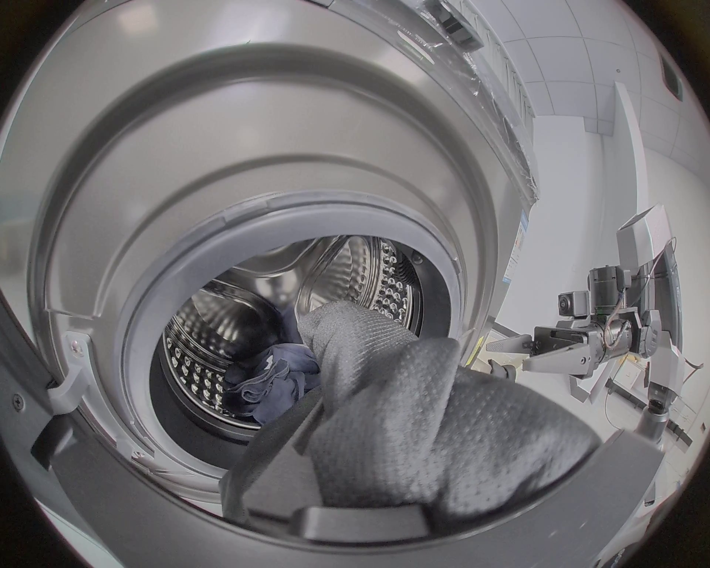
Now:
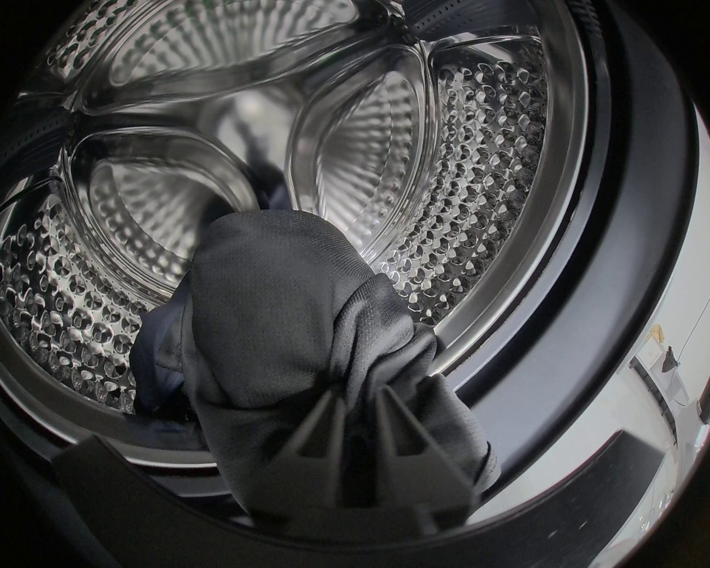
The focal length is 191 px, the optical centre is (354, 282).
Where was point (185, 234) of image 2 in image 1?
[233, 331]
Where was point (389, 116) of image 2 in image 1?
[349, 260]
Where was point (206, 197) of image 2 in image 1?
[249, 314]
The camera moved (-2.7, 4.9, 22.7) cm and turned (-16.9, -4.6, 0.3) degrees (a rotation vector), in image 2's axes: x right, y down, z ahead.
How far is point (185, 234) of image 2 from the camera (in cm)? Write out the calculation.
Same point in image 1: (233, 331)
Lens distortion: too large to triangulate
Estimated depth ≈ 18.1 cm
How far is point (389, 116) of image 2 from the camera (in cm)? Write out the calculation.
Same point in image 1: (349, 260)
Lens distortion: too large to triangulate
Estimated depth ≈ 22.3 cm
